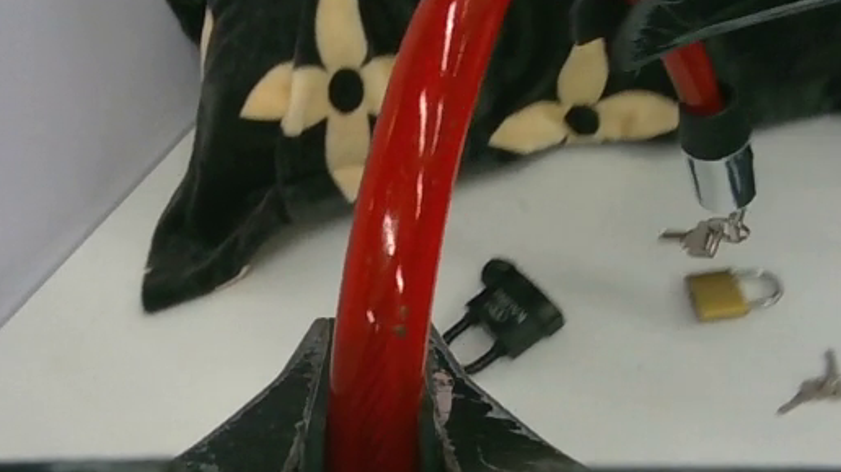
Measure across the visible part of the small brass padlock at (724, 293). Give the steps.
Physical span ≈ 6.4 cm
Edges: (690, 299), (780, 286)
Span in the image = √((780 − 690)² + (299 − 286)²) = 91 px
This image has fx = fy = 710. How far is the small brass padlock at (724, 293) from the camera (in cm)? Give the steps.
Depth = focal length × physical span / span in the image = 710 × 6.4 / 91 = 49.9 cm
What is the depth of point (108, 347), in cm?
60.1
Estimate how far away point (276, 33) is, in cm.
55.6
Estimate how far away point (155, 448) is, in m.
0.523
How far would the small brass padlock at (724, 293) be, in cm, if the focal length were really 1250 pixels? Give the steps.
Depth = focal length × physical span / span in the image = 1250 × 6.4 / 91 = 87.9 cm
